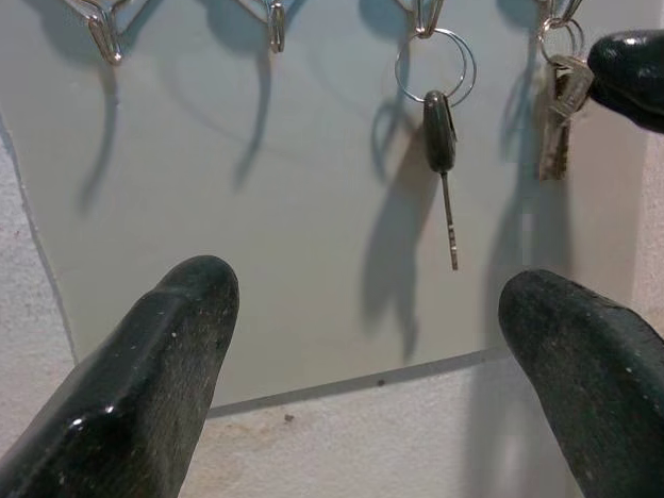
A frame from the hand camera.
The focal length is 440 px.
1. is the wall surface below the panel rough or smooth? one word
rough
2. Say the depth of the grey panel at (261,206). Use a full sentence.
Seen from the camera, the grey panel at (261,206) lies at a depth of 195 millimetres.
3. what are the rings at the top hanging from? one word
hooks
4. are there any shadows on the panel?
yes, there are several
